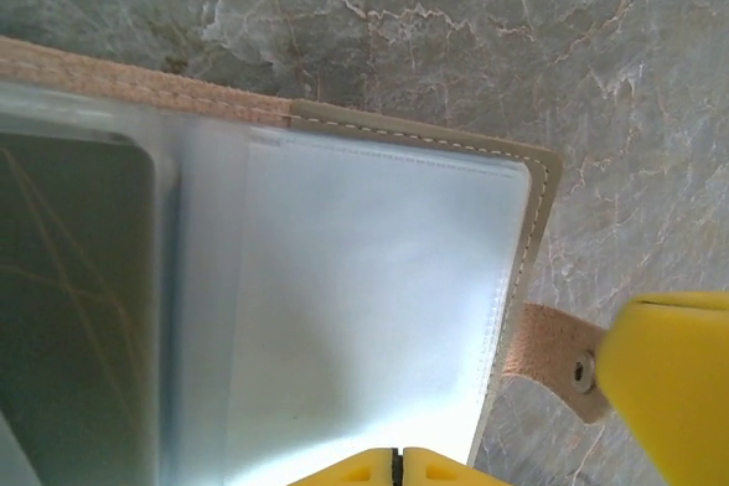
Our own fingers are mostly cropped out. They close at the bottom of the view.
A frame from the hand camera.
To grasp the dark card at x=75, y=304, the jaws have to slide left.
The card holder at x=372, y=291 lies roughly 3.5 centimetres from the fingertips.
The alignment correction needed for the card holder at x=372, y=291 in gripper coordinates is 0.5 centimetres to the left and 3.0 centimetres up.
